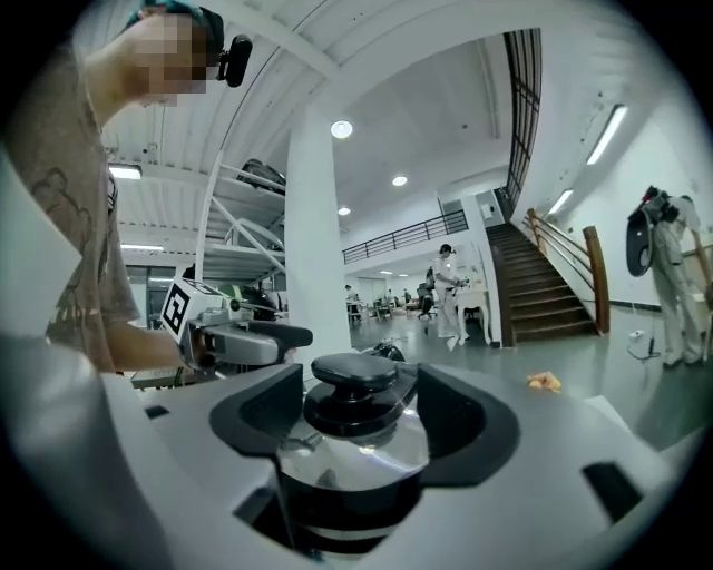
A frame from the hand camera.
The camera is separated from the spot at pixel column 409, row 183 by six hundred thirteen centimetres.
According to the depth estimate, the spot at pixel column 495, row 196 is five hundred fifty-five centimetres from the camera.
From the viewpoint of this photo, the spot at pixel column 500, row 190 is four hundred thirty-six centimetres away.
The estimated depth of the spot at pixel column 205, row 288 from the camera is twenty centimetres.
